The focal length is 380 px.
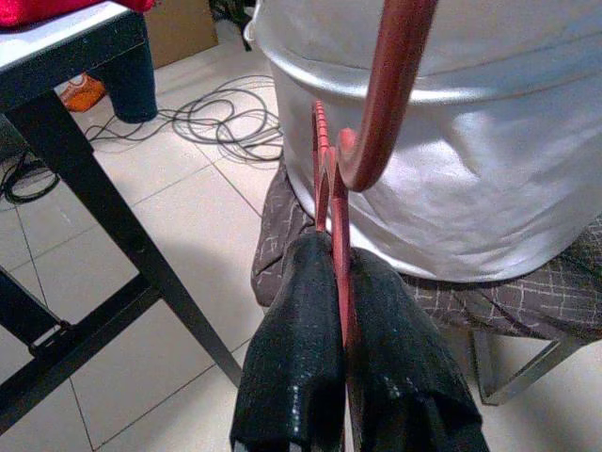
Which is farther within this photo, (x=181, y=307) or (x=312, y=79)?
(x=181, y=307)

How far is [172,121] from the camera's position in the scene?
4.426 feet

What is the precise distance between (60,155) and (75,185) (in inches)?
1.16

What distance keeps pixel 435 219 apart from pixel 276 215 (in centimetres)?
22.0

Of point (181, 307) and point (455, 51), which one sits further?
point (181, 307)

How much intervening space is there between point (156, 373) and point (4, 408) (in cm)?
51.7

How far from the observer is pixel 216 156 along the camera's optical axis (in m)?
1.224

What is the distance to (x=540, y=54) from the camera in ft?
0.690

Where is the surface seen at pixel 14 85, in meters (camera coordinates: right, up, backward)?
(-0.128, 0.063, -0.166)

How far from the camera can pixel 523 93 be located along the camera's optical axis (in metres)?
0.233

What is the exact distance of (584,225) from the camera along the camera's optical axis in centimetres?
39.2

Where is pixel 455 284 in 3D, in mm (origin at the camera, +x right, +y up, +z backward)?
(161, -62, -406)

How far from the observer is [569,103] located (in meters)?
0.234

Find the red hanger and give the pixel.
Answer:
[341, 226]

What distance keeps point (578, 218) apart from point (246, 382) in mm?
413

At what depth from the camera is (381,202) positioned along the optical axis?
0.344m

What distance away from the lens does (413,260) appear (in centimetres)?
37.6

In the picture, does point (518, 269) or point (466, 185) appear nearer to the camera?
point (466, 185)
